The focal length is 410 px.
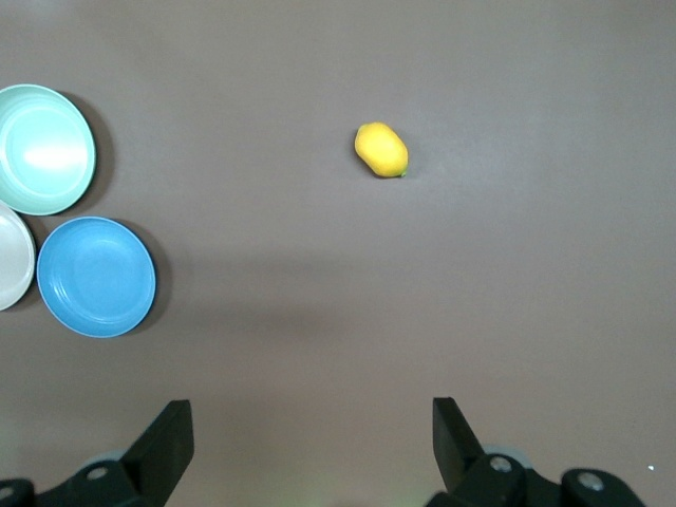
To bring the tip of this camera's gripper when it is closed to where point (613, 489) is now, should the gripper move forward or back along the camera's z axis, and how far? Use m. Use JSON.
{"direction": "back", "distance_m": 0.071}

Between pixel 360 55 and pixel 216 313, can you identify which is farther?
pixel 216 313

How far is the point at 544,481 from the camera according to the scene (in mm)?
106

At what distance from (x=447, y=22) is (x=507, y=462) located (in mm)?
624

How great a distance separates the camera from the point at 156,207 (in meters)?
0.652

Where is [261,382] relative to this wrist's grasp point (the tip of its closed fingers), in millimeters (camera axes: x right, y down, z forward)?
(-121, 152, 514)

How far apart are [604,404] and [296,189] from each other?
23.09 inches

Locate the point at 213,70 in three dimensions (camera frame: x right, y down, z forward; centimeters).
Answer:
(-19.3, -28.1, 61.7)

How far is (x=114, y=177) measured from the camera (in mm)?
651

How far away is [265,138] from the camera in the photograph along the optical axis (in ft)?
2.048

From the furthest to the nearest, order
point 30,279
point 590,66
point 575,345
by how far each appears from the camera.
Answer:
point 30,279
point 575,345
point 590,66

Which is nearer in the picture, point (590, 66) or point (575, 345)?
point (590, 66)

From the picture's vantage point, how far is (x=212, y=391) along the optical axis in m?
0.687

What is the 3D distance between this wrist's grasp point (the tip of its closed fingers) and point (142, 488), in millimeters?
69

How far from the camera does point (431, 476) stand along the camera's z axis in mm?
674

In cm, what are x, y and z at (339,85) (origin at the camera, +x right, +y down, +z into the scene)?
(-0.2, -25.3, 60.5)

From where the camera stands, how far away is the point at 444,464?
13.4 cm

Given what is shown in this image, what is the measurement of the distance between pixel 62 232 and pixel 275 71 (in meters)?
0.425

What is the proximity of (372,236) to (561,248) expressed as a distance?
0.930 feet

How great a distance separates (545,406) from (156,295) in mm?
652

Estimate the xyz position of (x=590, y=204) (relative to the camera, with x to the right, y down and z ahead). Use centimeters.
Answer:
(36.8, -7.5, 59.7)

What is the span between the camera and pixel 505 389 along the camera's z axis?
2.112 ft

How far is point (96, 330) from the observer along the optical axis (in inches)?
26.66

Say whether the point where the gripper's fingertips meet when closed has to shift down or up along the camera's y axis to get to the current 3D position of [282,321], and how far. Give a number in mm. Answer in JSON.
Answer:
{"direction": "down", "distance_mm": 47}

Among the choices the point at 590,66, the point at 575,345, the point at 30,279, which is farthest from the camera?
the point at 30,279

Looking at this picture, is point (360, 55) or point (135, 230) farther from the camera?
point (135, 230)

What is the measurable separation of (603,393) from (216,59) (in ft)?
2.586
